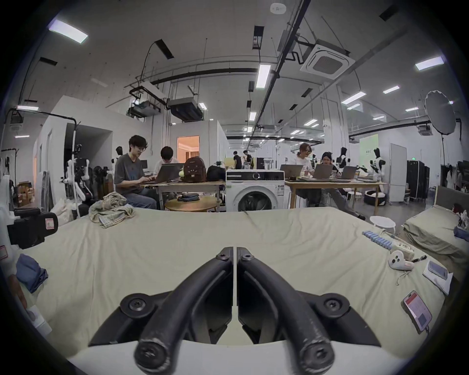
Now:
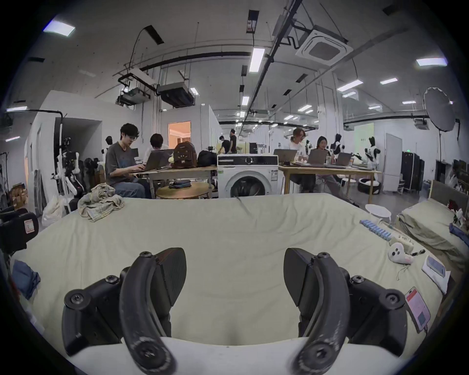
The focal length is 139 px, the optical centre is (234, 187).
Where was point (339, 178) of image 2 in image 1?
[345, 191]
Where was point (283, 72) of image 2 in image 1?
[289, 87]
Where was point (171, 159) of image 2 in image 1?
[181, 173]
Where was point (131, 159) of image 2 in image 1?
[140, 170]
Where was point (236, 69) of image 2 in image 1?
[243, 85]
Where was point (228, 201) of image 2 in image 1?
[235, 215]
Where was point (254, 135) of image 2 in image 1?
[261, 150]
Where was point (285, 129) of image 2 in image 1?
[292, 144]
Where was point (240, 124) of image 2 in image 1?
[248, 139]
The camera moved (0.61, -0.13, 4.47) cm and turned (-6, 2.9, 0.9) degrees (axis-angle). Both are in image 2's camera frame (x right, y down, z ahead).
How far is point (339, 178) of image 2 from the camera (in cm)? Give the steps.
Match in image 1: (345, 191)
Lens distortion: too large to triangulate
Depth ≈ 252.3 cm
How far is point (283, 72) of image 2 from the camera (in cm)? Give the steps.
Match in image 1: (289, 87)
Lens distortion: too large to triangulate
Depth ≈ 493.6 cm
